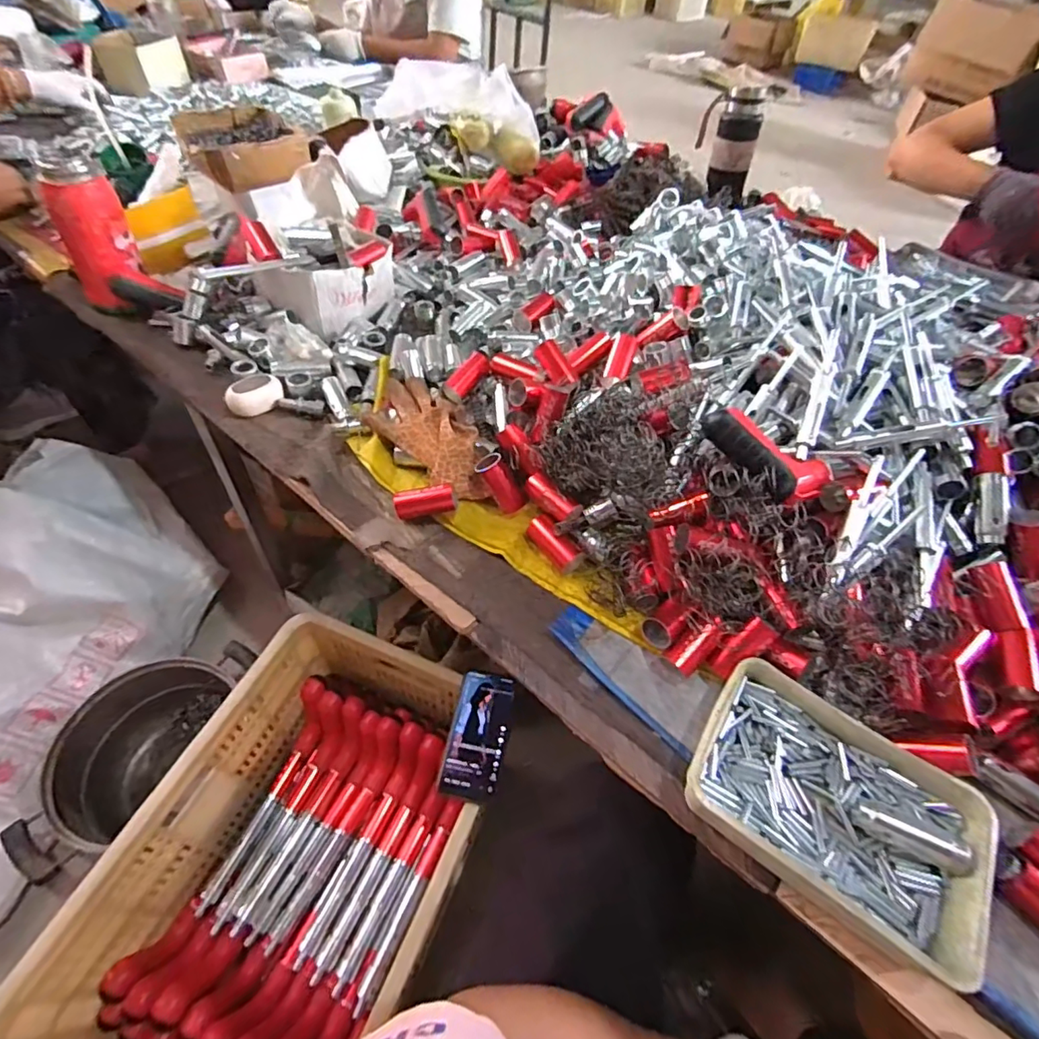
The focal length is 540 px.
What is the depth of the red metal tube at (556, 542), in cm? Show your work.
Opposite edges: (530, 520), (577, 568)
Physical span across the line of sight: about 6.9 cm
Apparent span = sqrt((577 - 530)^2 + (568 - 520)^2) = 67 px
Depth = focal length * physical span / apparent span = 540 * 6.9 / 67 = 55.6 cm
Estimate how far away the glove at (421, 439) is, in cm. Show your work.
Opposite edges: (384, 392), (484, 485)
Physical span across the line of sight: about 15.4 cm
Apparent span = sqrt((484 - 384)^2 + (485 - 392)^2) = 137 px
Depth = focal length * physical span / apparent span = 540 * 15.4 / 137 = 60.7 cm
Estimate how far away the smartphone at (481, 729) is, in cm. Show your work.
Opposite edges: (492, 674), (463, 800)
Physical span across the line of sight: about 16.8 cm
Apparent span = sqrt((492 - 463)^2 + (800 - 674)^2) = 129 px
Depth = focal length * physical span / apparent span = 540 * 16.8 / 129 = 70.3 cm
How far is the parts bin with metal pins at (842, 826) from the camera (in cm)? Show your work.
Opposite edges: (700, 738), (991, 914)
Physical span across the line of sight: about 26.0 cm
Apparent span = sqrt((991 - 700)^2 + (914 - 738)^2) = 340 px
Depth = focal length * physical span / apparent span = 540 * 26.0 / 340 = 41.3 cm
